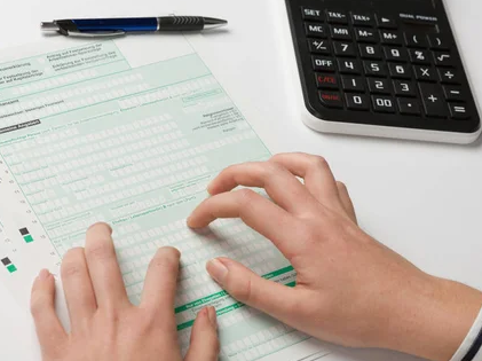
[INFO] the calculator keypad depth (from camera): 81 cm
[INFO] the calculator @ column 374, row 41 distance from viewpoint: 82 cm
[INFO] depth of the pen @ column 132, row 25: 81 cm
[INFO] camera-to-surface at column 453, row 149 distance: 79 cm
[INFO] distance from camera to the pen clip: 80 cm
[INFO] lens-to-surface at column 23, row 120 distance: 74 cm
[INFO] the surface at column 310, row 85 distance to camera: 79 cm
